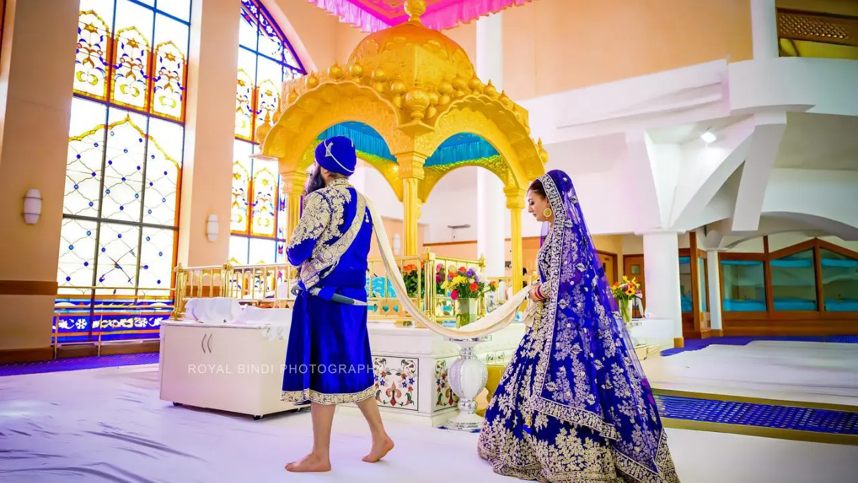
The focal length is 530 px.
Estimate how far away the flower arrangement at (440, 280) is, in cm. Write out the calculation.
Edges: (441, 263), (439, 294)
Actual size ≈ 25.2 cm
Apparent size = √((441 − 439)² + (294 − 263)²) = 31 px
Depth = focal length × actual size / apparent size = 530 × 25.2 / 31 = 430.8 cm
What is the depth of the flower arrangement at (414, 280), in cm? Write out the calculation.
Edges: (413, 263), (413, 297)
Actual size ≈ 27.6 cm
Apparent size = 297 − 263 = 34 px
Depth = focal length × actual size / apparent size = 530 × 27.6 / 34 = 430.2 cm
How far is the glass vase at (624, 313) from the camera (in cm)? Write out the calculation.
Edges: (625, 299), (625, 324)
Actual size ≈ 35.8 cm
Apparent size = 324 − 299 = 25 px
Depth = focal length × actual size / apparent size = 530 × 35.8 / 25 = 759.0 cm
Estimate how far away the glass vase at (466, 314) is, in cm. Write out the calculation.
Edges: (460, 297), (460, 327)
Actual size ≈ 23.6 cm
Apparent size = 327 − 297 = 30 px
Depth = focal length × actual size / apparent size = 530 × 23.6 / 30 = 416.9 cm
